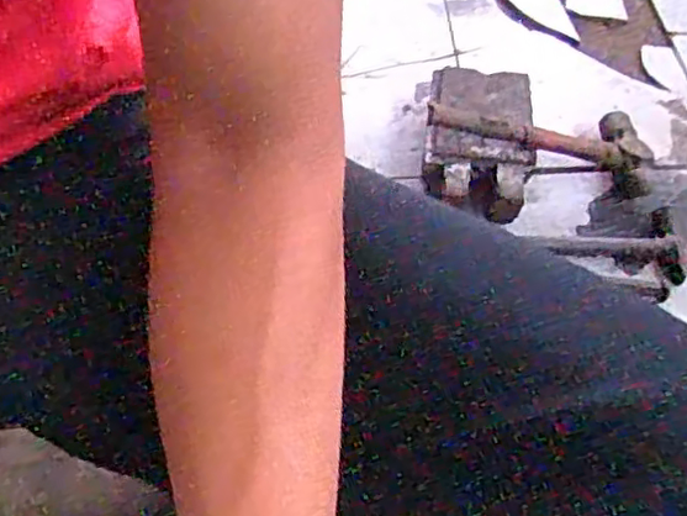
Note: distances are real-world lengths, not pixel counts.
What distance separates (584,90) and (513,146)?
0.245 m

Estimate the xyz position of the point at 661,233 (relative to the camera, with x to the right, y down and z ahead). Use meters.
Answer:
(0.359, -0.027, 0.841)

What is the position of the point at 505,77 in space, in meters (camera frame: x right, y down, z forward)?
(0.197, -0.220, 0.906)

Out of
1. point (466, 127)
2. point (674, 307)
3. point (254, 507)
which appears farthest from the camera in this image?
point (466, 127)

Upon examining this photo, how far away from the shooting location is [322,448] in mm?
263

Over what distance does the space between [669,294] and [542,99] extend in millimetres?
377

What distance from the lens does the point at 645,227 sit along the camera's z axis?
2.802 feet

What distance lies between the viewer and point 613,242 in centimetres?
85.5

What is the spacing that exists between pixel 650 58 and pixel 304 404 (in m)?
0.947

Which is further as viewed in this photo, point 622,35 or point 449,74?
point 622,35

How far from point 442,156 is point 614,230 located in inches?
8.55

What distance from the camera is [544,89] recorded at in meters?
1.054

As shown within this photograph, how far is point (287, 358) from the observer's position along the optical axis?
0.249 m

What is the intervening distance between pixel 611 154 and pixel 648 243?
11.9 cm

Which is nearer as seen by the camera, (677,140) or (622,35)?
(677,140)

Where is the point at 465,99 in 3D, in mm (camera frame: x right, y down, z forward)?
(147, -191, 892)

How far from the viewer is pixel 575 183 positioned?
0.897 metres

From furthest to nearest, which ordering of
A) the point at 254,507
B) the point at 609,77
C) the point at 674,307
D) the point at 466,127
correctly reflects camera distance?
the point at 609,77, the point at 466,127, the point at 674,307, the point at 254,507

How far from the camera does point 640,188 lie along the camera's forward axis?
0.857m

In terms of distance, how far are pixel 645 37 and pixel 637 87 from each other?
0.102m

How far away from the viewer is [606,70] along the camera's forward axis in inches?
40.04

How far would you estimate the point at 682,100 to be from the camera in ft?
3.187
